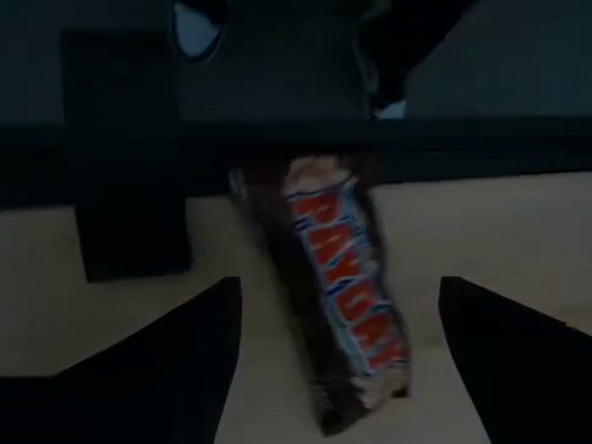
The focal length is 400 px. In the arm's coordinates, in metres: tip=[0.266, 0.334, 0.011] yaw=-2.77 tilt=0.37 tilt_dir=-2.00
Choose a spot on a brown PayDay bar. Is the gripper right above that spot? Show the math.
Brown PayDay bar: pixel (338, 290)
Where the gripper would land: (334, 284)
Offset right in the picture ~ 0.002 m
Offset up in the picture ~ -0.002 m
Picture right, in the arm's axes = (cos(yaw), sin(yaw)) = (cos(-2.77), sin(-2.77)) = (-0.932, -0.363)
Picture up, in the arm's axes = (-sin(yaw), cos(yaw)) = (0.363, -0.932)
Move = offset right * picture right + offset up * picture up = 0.002 * (-0.932, -0.363) + (-0.002) * (0.363, -0.932) = (-0.003, 0.001) m
Target = tip + move = (0.266, 0.334) + (-0.003, 0.001) = (0.263, 0.335) m
Distance to move = sqrt((-0.003)**2 + 0.001**2) = 0.003 m
Lined up (within 0.02 m)? 0.003 < 0.02, so yes
